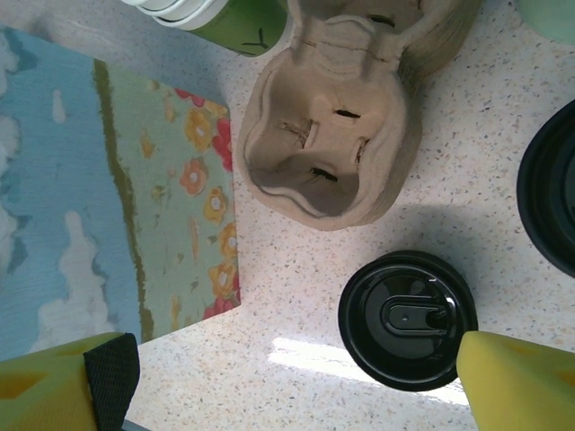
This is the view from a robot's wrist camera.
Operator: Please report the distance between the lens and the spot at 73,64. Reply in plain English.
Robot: It's about 227 mm away.
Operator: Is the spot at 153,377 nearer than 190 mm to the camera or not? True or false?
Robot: False
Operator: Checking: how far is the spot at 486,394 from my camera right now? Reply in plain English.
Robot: It's 80 mm away.
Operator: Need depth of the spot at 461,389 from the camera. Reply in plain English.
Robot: Approximately 269 mm.
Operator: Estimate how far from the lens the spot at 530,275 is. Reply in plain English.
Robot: Around 245 mm.
